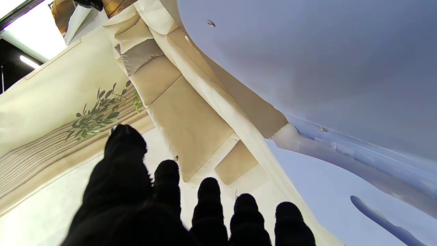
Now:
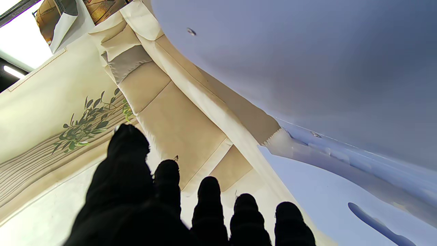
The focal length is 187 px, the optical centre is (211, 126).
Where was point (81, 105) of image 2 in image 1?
[94, 95]
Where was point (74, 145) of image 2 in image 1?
[86, 133]
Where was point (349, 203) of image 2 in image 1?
[352, 196]
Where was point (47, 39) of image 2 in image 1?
[62, 31]
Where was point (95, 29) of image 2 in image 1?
[109, 22]
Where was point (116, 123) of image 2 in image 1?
[126, 115]
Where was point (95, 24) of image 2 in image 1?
[109, 17]
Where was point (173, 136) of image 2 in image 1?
[181, 129]
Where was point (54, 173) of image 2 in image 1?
[67, 158]
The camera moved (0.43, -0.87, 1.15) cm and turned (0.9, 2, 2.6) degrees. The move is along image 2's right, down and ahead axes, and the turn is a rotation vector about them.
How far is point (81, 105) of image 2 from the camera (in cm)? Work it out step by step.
Match in image 1: (94, 95)
Lens distortion: small
With the camera's turn undone = (94, 95) rotated by (-0.9, -2, -2.6) degrees = (84, 103)
Parallax in x = 84 − 81 = 3 px, too small to triangulate
Depth by eye ≈ 86.9 cm
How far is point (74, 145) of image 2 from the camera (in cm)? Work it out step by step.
Match in image 1: (86, 133)
Lens distortion: small
With the camera's turn undone = (86, 133) rotated by (-0.9, -2, -2.6) degrees = (77, 142)
Parallax in x = 77 − 74 = 3 px, too small to triangulate
Depth by eye ≈ 73.2 cm
